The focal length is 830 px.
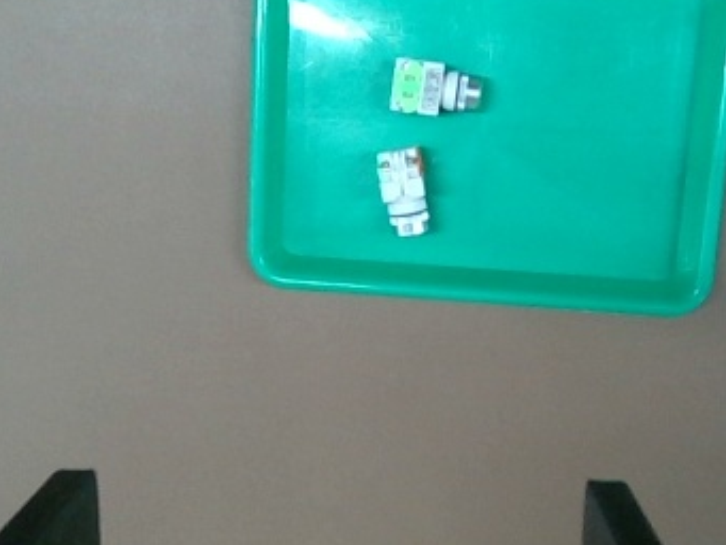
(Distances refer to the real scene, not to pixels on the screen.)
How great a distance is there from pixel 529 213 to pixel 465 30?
5.61 inches

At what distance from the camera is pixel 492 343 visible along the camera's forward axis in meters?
0.638

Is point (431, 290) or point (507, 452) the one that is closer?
point (431, 290)

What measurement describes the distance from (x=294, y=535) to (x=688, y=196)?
1.354 ft

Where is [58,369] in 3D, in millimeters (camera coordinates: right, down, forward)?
(-247, 78, 685)

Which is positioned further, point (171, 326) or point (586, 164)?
point (171, 326)

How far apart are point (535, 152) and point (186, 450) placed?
1.207 feet

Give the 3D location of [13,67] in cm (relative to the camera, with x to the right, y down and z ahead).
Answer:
(-26.6, -15.7, 62.8)

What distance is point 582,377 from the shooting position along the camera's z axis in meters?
0.636

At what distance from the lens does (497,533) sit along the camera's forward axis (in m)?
0.676

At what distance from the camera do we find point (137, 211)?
0.645m

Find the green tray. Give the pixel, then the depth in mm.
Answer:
[601, 122], 588 mm

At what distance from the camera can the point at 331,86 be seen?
1.981ft

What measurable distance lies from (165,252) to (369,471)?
0.783ft

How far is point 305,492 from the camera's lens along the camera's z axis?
68.6cm

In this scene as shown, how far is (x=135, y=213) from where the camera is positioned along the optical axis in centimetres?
64.6

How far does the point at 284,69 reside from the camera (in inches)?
23.67
